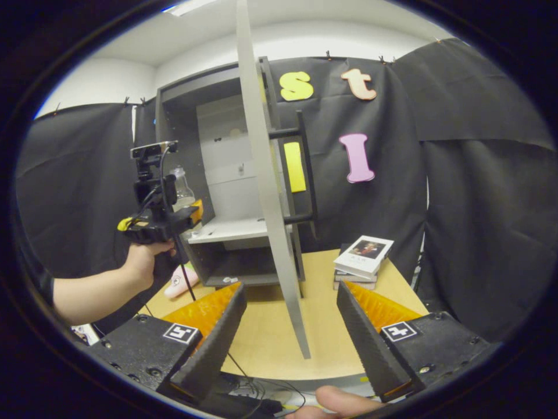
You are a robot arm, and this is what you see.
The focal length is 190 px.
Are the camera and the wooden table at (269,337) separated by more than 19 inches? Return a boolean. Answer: False
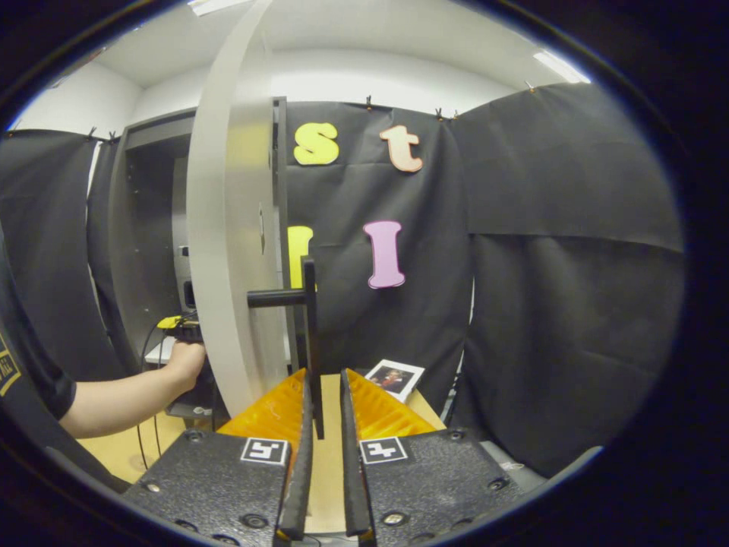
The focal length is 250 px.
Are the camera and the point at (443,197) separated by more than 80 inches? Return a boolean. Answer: False
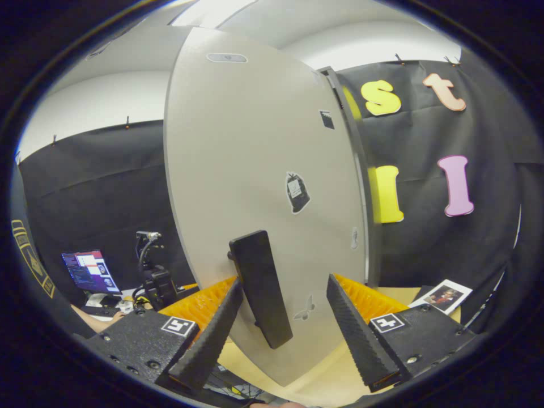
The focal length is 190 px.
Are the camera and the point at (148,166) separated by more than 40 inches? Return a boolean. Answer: False
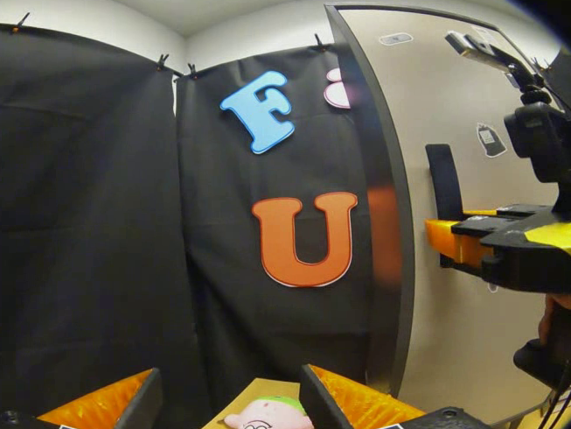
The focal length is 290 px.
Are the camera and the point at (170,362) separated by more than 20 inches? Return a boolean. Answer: True
